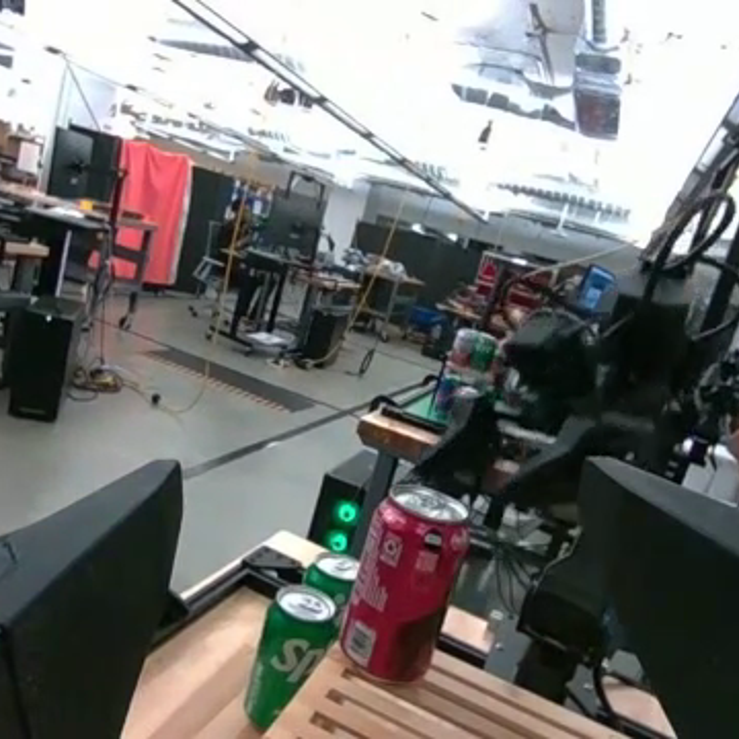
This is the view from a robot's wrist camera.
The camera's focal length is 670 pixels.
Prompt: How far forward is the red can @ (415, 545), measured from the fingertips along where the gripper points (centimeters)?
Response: 26.6 centimeters

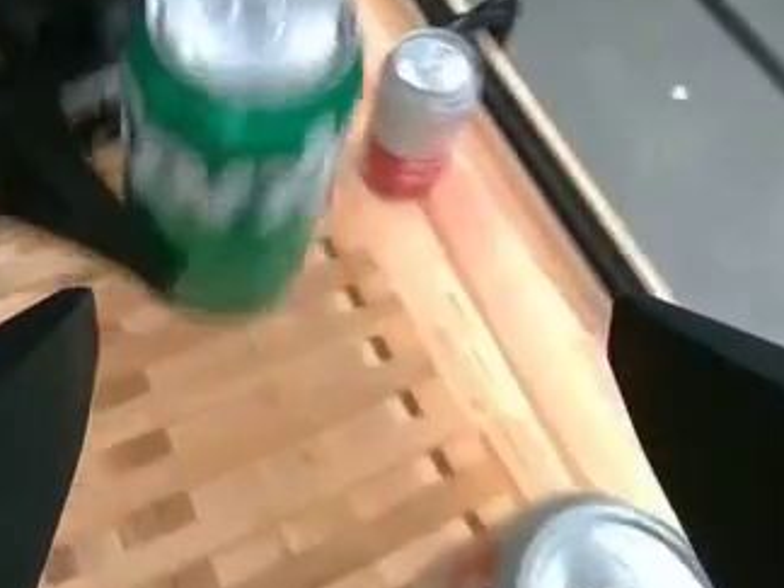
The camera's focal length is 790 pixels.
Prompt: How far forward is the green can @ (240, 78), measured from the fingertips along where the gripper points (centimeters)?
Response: 8.6 centimeters

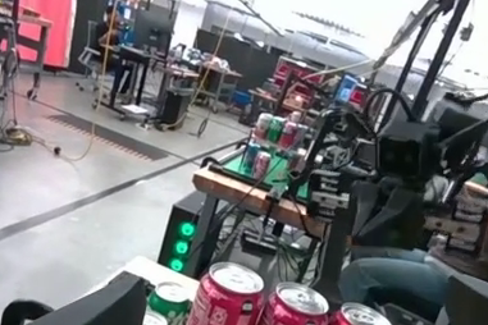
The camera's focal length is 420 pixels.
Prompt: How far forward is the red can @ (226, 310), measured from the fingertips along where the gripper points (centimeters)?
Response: 23.8 centimeters

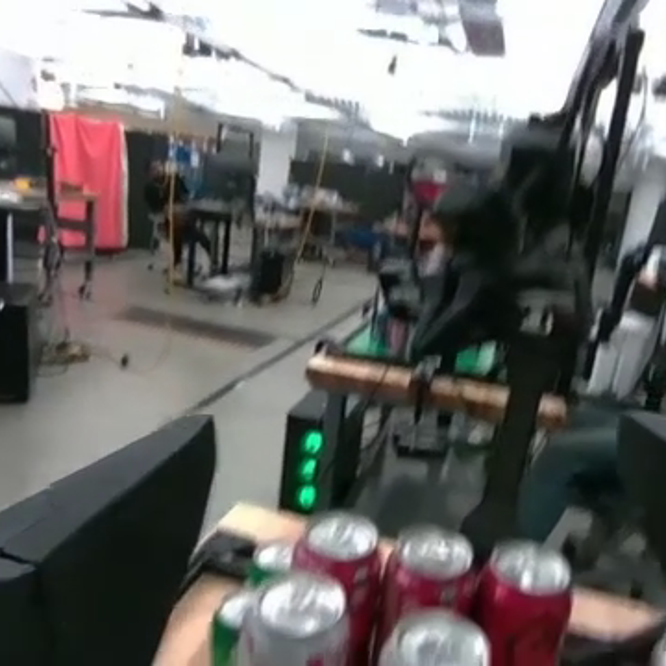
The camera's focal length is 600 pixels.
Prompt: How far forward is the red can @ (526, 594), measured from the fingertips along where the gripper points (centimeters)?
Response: 21.9 centimeters

